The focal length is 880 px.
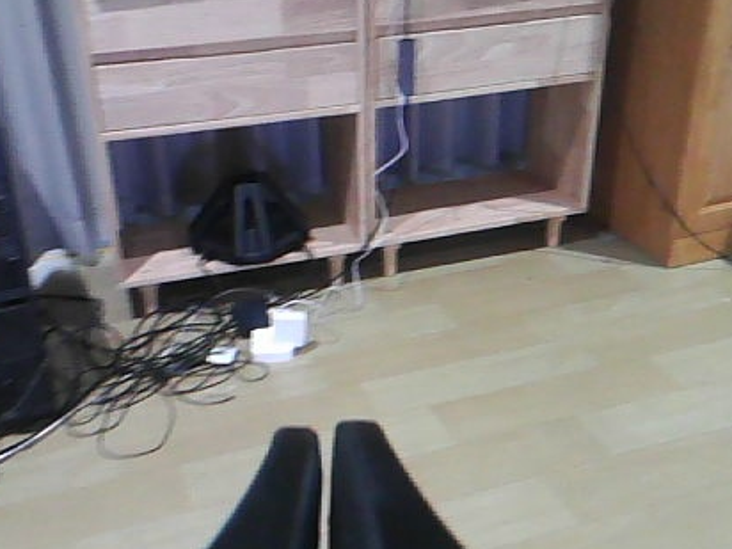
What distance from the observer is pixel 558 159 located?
7.619ft

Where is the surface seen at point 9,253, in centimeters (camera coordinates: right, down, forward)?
(-61.0, -3.6, 148.3)

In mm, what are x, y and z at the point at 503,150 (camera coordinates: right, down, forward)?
(394, -358, 2541)

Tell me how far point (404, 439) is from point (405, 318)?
0.434 m

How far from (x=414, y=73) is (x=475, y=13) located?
7.13 inches

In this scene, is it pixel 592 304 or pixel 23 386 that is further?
pixel 592 304

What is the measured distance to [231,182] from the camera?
1.987 meters

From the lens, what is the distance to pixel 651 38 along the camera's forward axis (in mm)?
2089

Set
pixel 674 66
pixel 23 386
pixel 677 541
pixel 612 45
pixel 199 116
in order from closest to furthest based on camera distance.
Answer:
pixel 677 541 < pixel 23 386 < pixel 199 116 < pixel 674 66 < pixel 612 45

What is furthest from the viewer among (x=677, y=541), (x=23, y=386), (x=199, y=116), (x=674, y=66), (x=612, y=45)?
(x=612, y=45)

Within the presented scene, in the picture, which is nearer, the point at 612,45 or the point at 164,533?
the point at 164,533

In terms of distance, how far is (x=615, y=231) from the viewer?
237.0 cm

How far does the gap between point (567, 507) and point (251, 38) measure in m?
1.066

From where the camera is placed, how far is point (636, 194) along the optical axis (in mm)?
2252

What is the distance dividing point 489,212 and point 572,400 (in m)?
0.650

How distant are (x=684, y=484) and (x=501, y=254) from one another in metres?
0.887

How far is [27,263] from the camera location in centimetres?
150.9

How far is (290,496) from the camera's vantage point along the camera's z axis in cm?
9.4

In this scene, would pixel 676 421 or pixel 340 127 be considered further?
pixel 340 127

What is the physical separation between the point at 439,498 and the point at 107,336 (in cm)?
86.7

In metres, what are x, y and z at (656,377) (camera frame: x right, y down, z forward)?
(0.573, 0.204, 1.777)

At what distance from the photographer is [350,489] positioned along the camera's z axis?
9.7 centimetres

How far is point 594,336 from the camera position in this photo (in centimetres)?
192.0
